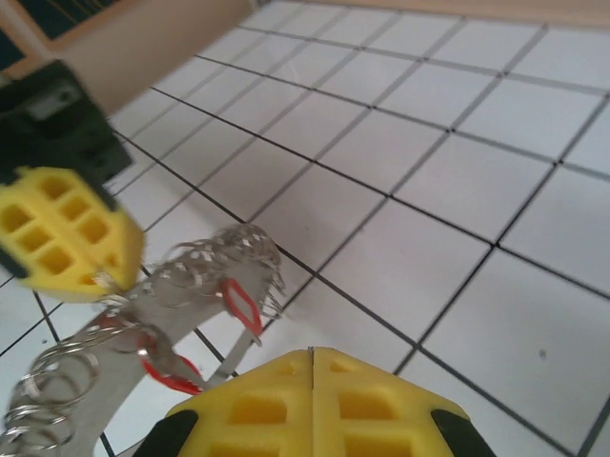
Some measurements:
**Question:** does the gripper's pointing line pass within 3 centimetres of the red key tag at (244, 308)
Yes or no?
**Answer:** no

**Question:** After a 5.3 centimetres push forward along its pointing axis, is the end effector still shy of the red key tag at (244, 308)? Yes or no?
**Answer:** yes

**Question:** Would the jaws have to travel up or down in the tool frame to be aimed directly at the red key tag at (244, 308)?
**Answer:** down

